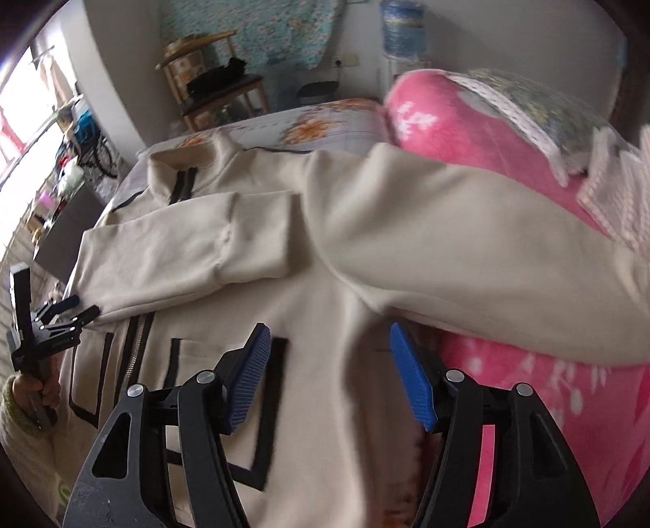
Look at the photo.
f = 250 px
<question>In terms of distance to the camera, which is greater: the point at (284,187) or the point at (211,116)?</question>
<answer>point at (211,116)</answer>
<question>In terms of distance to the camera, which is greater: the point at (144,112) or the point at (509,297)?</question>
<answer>point at (144,112)</answer>
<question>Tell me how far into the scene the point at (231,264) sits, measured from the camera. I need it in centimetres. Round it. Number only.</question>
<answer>22</answer>
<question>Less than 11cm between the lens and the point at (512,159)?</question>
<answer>no</answer>
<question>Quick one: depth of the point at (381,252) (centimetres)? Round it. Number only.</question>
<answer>20</answer>
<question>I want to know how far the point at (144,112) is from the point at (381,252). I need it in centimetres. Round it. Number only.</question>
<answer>165</answer>
